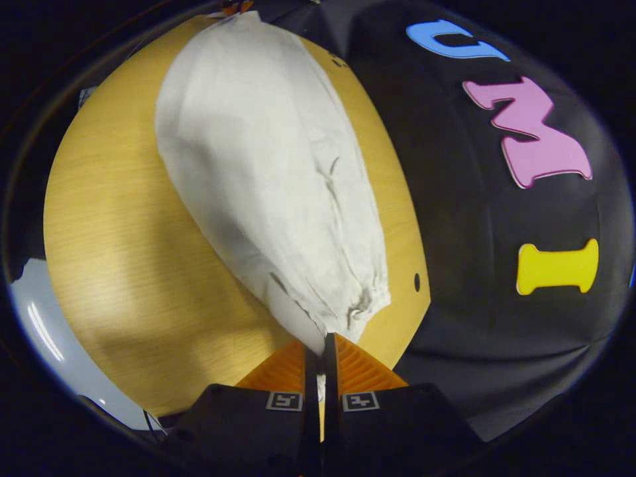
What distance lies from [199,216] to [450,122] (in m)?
0.648

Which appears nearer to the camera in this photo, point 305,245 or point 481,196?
point 305,245

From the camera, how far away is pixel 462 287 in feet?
1.784

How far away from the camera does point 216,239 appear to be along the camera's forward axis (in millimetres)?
143

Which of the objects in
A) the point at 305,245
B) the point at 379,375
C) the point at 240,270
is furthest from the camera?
the point at 305,245

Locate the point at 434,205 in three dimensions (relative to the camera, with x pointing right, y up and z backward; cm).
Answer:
(34.5, 11.3, -55.9)

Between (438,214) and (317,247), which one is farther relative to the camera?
(438,214)

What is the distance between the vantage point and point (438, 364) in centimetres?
49.4

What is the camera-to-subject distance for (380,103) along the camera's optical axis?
0.563 m

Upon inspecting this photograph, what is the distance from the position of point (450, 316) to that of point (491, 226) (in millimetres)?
376

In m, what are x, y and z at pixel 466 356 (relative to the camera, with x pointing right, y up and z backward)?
(0.492, -0.436, -0.467)

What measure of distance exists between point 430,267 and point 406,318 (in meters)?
0.266

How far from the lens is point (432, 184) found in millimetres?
543

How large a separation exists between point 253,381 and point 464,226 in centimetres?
63.0

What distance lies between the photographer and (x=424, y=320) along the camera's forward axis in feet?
2.077

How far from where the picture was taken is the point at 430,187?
1.806ft

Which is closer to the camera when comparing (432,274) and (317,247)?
(317,247)

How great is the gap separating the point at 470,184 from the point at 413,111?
305 mm

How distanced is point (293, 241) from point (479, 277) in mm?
604

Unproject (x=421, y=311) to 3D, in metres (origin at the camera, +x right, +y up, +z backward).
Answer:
(0.309, -0.246, -0.545)

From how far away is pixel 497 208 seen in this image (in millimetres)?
410

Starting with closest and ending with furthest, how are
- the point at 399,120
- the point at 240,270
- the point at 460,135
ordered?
the point at 240,270, the point at 460,135, the point at 399,120

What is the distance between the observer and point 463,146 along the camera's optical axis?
0.428m
